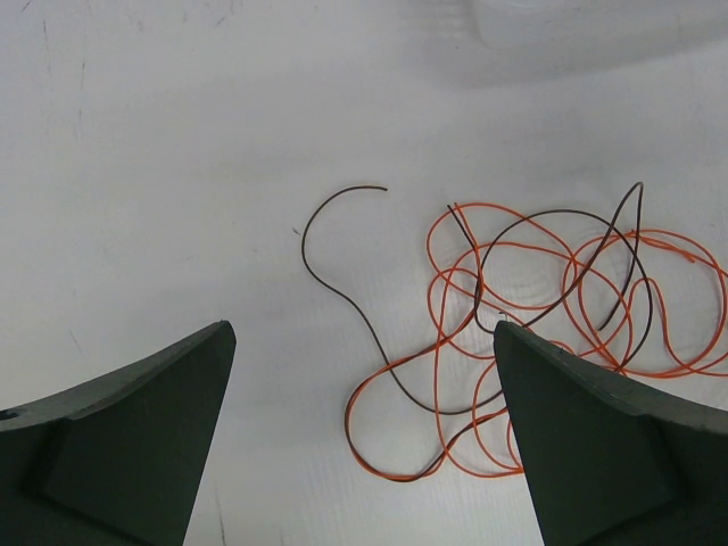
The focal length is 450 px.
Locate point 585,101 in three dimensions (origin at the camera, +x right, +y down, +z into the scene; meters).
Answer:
(0.159, -0.129, 0.321)

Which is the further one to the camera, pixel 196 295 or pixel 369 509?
pixel 196 295

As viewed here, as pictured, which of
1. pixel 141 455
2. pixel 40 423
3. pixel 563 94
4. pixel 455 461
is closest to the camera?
pixel 40 423

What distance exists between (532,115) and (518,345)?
0.252 metres

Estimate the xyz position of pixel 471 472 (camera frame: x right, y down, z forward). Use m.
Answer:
(0.071, 0.129, 0.299)

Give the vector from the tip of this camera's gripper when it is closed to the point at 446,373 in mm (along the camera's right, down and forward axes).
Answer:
(57, 48, 162)

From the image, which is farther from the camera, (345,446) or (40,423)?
(345,446)

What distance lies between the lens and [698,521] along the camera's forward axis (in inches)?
2.41

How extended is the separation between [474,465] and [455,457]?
0.014 m

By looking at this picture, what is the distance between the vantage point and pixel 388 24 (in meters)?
0.335

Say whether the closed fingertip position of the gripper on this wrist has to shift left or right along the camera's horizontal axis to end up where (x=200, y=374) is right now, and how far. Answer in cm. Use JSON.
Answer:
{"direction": "left", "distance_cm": 4.4}

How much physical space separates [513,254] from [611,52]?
0.166m

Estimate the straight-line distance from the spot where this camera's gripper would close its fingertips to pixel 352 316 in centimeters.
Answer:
17.0

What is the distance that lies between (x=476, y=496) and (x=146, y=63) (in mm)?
405

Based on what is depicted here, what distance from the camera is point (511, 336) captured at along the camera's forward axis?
0.436ft

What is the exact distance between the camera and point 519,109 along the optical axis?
32.4 centimetres

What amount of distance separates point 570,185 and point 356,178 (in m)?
0.153

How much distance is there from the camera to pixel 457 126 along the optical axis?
1.068 ft

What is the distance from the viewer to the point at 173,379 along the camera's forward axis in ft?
0.343

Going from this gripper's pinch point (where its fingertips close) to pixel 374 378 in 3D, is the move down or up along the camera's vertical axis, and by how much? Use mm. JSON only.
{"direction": "down", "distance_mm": 52}

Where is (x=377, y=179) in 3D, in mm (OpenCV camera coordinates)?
(8, -74, 326)

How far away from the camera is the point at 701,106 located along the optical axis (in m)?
0.315

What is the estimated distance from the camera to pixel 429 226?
1.053 ft

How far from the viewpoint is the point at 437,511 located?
0.305m

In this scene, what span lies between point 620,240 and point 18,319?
1.467 feet

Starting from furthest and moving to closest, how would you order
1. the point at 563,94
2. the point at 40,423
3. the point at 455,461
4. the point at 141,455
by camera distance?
the point at 563,94 → the point at 455,461 → the point at 141,455 → the point at 40,423
